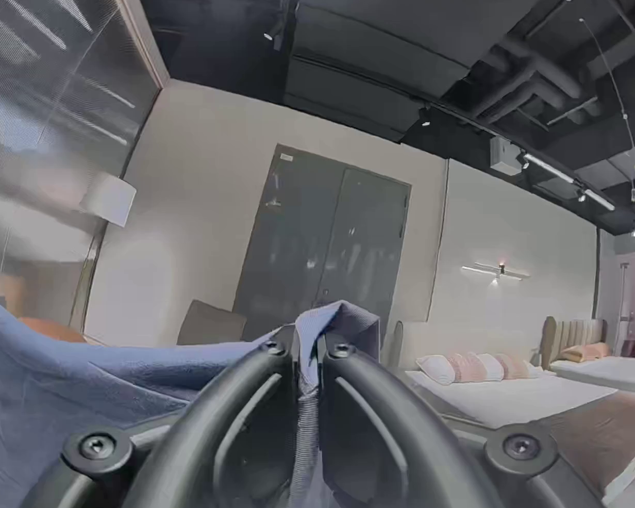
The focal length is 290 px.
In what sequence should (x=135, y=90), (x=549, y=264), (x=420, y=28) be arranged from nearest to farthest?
1. (x=420, y=28)
2. (x=135, y=90)
3. (x=549, y=264)

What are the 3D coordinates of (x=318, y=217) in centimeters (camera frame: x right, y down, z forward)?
(1.2, -33.4, 271.3)

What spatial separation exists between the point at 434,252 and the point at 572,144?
2.542 meters

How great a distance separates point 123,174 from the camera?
2354 mm

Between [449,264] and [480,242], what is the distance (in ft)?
1.685

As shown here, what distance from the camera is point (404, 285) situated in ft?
9.332

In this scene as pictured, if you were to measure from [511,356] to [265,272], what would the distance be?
8.666ft

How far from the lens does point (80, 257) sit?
196.7 centimetres

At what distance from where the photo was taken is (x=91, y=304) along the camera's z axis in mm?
2146

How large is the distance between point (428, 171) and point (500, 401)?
2.374 m

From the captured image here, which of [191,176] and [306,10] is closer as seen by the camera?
[306,10]

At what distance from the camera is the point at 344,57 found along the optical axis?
6.141 feet

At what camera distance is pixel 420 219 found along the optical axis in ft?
9.603

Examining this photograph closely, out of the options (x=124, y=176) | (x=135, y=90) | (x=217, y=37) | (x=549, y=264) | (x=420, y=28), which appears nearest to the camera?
(x=420, y=28)

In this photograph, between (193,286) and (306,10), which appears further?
(193,286)

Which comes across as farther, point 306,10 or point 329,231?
point 329,231

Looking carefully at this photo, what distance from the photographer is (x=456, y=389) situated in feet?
6.685

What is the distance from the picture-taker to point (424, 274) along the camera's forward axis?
9.487ft

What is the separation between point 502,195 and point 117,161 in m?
4.305

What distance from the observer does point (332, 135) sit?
278.0 centimetres

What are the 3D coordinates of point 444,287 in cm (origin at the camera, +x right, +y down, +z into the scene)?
(132.1, 37.9, 289.8)

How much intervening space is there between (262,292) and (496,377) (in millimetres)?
2306

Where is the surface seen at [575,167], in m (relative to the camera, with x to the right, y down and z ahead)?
(3.366, -0.946, 2.702)
